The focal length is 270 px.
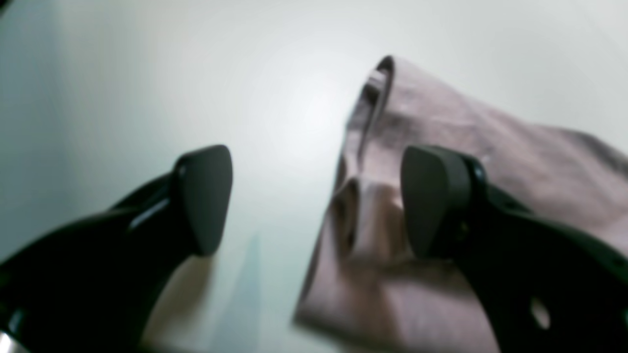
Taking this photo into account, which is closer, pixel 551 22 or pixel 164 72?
pixel 164 72

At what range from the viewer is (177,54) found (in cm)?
18.0

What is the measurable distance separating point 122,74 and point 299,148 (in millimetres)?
123

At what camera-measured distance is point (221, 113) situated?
6.66 inches

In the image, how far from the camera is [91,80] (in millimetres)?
164

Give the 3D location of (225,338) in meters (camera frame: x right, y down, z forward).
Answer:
(-0.045, 0.076, 0.127)

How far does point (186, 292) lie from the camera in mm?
132

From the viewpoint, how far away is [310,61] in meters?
0.195

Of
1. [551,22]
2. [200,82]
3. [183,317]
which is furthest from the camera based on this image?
[551,22]

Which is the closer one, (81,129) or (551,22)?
(81,129)

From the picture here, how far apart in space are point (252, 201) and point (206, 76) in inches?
3.65

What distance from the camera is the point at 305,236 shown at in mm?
151

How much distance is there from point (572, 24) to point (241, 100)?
336 millimetres

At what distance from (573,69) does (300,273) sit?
301mm

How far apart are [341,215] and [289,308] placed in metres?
0.054

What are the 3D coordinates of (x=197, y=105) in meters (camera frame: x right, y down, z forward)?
(-0.077, -0.047, 0.169)

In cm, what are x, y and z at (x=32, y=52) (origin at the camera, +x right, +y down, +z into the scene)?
(-18.3, -8.1, 16.5)

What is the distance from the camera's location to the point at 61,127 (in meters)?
0.151

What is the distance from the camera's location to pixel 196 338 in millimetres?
125

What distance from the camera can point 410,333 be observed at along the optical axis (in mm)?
139

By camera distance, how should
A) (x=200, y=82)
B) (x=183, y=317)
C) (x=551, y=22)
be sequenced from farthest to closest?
(x=551, y=22)
(x=200, y=82)
(x=183, y=317)

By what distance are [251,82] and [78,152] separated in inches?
4.25

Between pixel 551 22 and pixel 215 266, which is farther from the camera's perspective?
pixel 551 22
